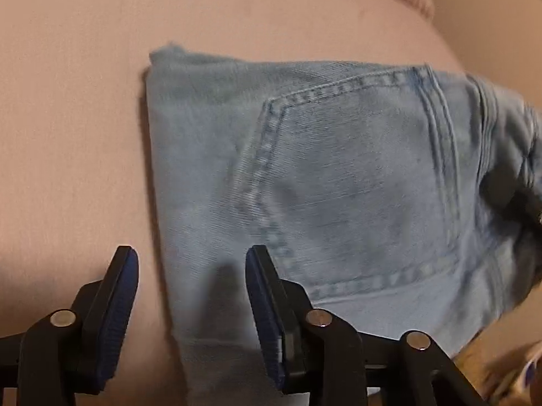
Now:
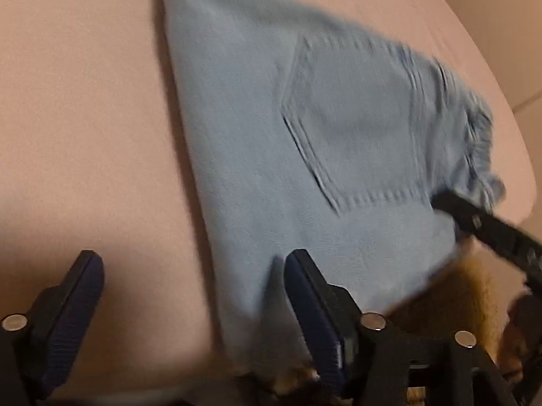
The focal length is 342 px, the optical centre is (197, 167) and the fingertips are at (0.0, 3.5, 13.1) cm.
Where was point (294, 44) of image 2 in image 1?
[257, 116]
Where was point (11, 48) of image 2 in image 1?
[14, 133]
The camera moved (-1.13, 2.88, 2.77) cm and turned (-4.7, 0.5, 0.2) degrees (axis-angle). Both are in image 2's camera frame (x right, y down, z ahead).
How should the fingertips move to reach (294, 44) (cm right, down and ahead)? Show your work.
Match in image 1: (257, 116)
Lens distortion: too large to triangulate
Depth by eye ≈ 16.6 cm
Right of the camera ≈ 5.1 cm
Down from the camera ≈ -6.5 cm
Offset = (right, down, depth) − fingertips = (5.1, -6.5, 16.6) − (0.0, 3.5, 13.1) = (5.1, -10.0, 3.5) cm
Between the fingers? no
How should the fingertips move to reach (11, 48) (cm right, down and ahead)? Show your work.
Match in image 1: (14, 133)
Lens distortion: too large to triangulate
Depth by eye ≈ 15.0 cm
Right of the camera ≈ -9.6 cm
Down from the camera ≈ -6.2 cm
Offset = (right, down, depth) − fingertips = (-9.6, -6.2, 15.0) − (0.0, 3.5, 13.1) = (-9.6, -9.7, 1.9) cm
Between the fingers? no
